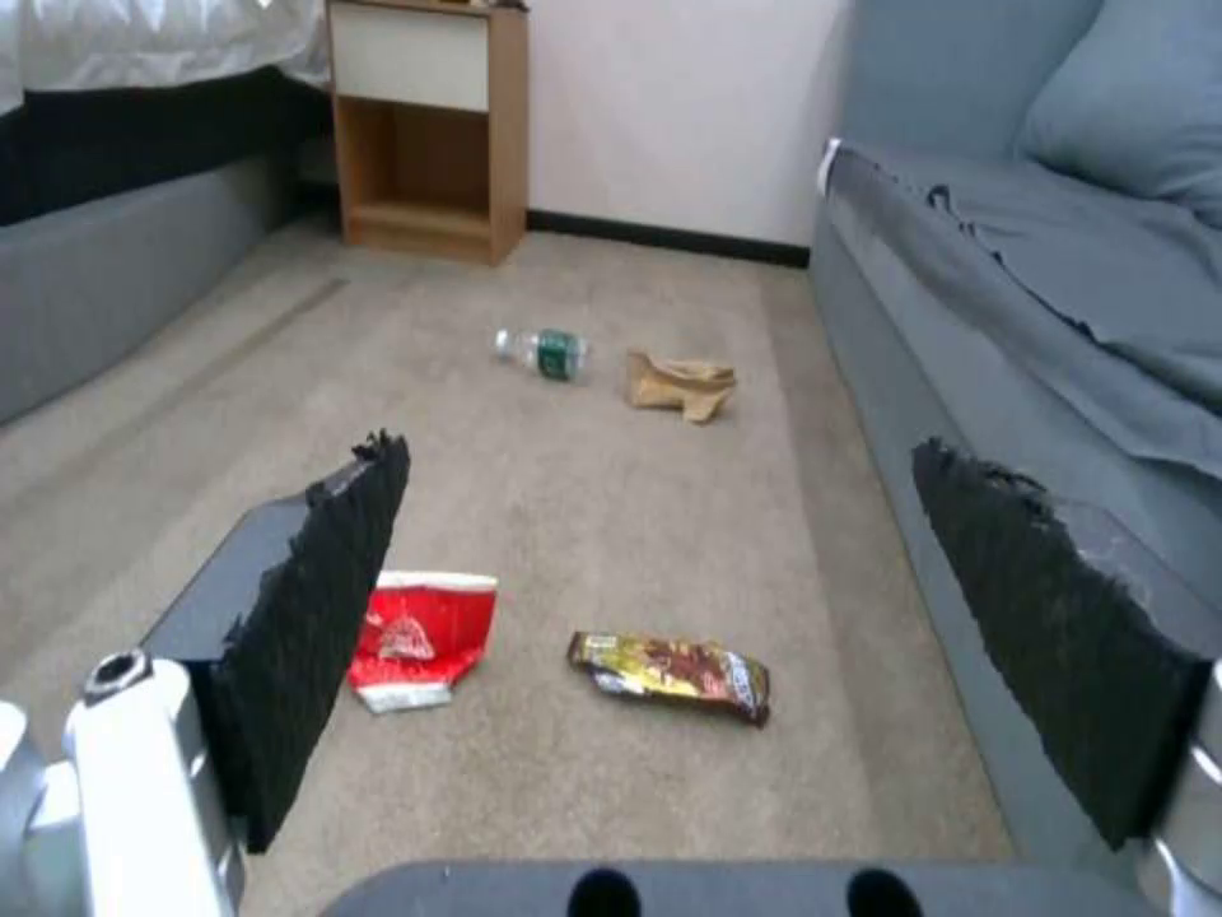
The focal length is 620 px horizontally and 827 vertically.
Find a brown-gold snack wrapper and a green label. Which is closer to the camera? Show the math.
Brown-gold snack wrapper: pixel (647, 666), depth ≈ 60.0 cm
Green label: pixel (558, 345), depth ≈ 107.8 cm
Compare the depths: 60.0 < 107.8
Closer to the camera: brown-gold snack wrapper
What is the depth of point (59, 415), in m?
0.88
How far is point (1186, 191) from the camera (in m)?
0.94
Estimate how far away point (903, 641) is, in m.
0.69
